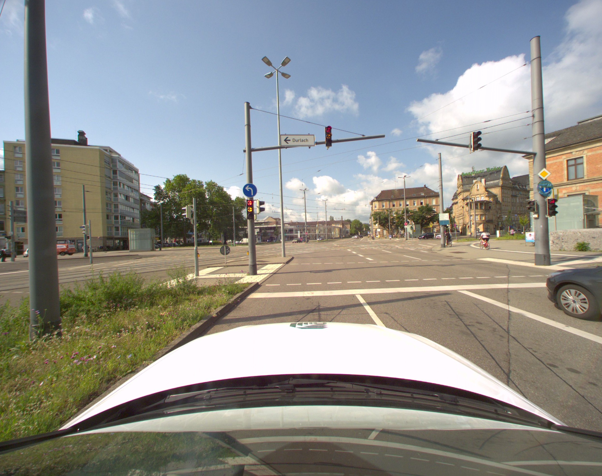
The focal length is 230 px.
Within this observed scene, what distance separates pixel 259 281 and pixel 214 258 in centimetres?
1426

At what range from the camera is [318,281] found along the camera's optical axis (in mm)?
7846

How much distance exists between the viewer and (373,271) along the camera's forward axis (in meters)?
10.1

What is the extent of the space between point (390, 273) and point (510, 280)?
3.77m

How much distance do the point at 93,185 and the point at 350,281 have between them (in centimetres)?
6452

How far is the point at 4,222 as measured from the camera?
45.2 metres

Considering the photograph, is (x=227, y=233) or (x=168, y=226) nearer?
(x=168, y=226)

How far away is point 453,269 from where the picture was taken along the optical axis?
34.1ft

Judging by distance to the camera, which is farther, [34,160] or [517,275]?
[517,275]

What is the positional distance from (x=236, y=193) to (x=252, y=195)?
2.16 ft

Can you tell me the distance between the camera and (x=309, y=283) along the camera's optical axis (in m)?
7.68

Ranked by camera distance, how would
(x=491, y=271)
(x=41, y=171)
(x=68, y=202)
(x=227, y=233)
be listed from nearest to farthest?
(x=41, y=171)
(x=491, y=271)
(x=68, y=202)
(x=227, y=233)

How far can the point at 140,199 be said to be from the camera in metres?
69.0

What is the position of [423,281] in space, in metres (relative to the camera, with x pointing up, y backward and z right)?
(-1.50, -7.68, 4.05)

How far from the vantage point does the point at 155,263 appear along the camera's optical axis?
56.1 ft

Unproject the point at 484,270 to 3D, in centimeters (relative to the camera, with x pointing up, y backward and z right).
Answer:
(-145, -982, 781)

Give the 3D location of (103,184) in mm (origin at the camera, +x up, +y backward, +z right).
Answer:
(11555, -50834, -45649)

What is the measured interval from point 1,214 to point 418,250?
76106 millimetres

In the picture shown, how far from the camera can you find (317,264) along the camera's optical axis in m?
13.0

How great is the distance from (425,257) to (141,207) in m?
80.9

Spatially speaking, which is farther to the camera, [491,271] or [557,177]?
[557,177]

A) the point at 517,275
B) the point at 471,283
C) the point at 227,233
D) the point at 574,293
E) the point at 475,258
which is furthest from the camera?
the point at 227,233

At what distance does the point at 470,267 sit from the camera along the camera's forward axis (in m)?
10.9
